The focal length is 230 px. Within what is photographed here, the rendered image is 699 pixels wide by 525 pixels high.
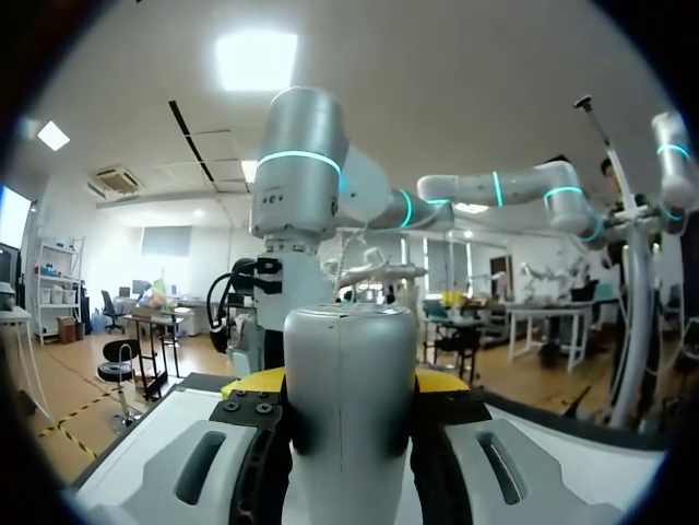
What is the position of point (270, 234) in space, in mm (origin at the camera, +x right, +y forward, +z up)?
(-81, 210, 35)

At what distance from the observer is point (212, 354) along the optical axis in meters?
2.877

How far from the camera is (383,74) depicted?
1347mm

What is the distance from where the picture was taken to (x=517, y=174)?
1.500ft

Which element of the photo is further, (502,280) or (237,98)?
(502,280)

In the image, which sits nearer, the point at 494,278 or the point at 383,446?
the point at 383,446

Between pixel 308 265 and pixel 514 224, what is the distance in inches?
186.19

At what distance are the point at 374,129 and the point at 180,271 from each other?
4.262 metres

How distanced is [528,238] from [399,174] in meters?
2.772

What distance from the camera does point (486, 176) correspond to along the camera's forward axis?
1.672ft

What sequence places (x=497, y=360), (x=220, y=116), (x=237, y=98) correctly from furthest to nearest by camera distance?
(x=497, y=360) > (x=220, y=116) > (x=237, y=98)

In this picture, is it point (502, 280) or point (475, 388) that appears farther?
point (502, 280)

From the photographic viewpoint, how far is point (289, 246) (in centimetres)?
21.3

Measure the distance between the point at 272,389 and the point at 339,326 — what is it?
43mm

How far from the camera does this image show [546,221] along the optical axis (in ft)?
9.832

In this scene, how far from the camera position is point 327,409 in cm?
6.8

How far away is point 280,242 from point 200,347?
408.8cm

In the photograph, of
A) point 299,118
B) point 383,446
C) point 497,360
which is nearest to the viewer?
point 383,446

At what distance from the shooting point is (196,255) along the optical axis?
381.6cm

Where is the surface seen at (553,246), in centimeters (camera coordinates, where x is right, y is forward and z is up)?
(329.2, 278.6, 39.9)

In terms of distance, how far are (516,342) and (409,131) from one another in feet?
12.266

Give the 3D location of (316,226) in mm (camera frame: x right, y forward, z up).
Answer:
(-36, 213, 41)

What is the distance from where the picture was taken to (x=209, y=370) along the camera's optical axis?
2226mm
